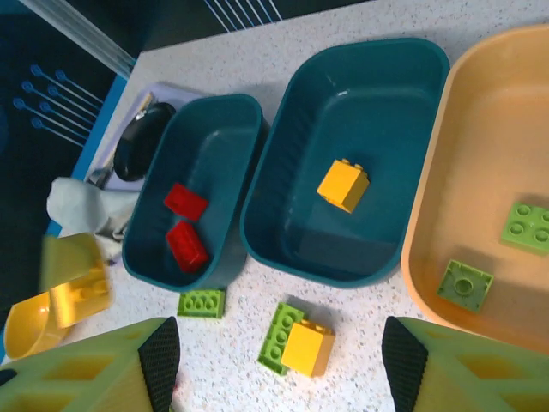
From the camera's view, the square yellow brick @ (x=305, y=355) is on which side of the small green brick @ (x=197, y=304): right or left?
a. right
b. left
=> a.
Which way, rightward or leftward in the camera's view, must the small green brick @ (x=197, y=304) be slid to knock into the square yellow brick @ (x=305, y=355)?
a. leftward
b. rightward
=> b.
